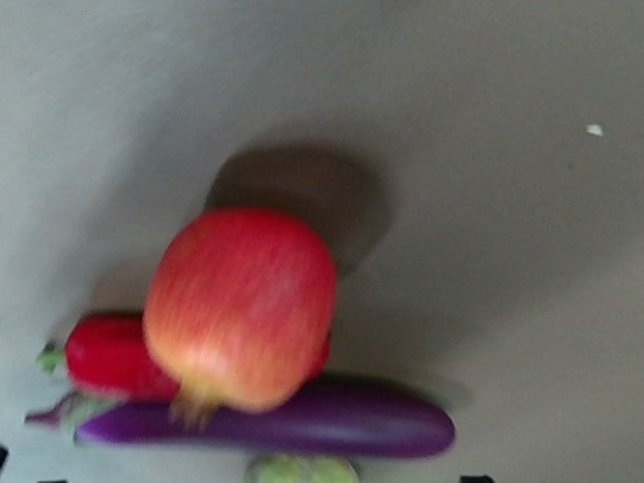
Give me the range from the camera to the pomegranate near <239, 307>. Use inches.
9.2 in
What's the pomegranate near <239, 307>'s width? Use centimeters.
7.0 cm
